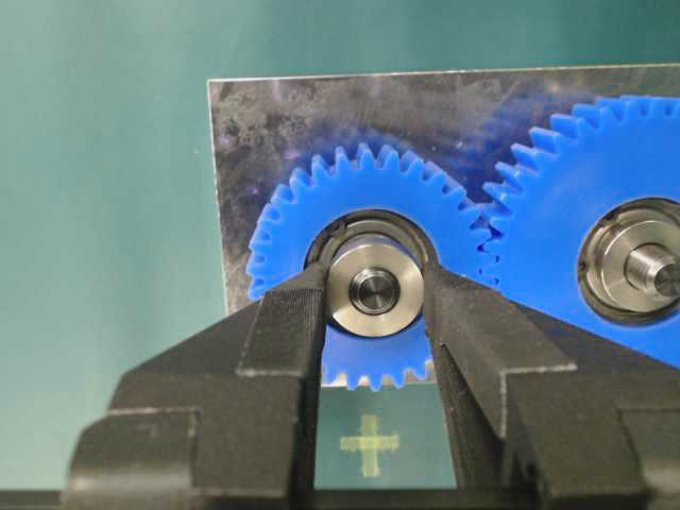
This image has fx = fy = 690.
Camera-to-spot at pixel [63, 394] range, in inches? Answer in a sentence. From where the picture was taken, the spot at pixel [63, 394] is about 10.0 inches away.
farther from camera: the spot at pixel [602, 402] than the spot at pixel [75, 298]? no
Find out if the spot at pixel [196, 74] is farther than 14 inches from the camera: no
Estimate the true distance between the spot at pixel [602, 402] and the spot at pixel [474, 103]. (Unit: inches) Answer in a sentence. The Euclidean distance from the spot at pixel [602, 402] to the spot at pixel [474, 103] measures 5.6 inches.
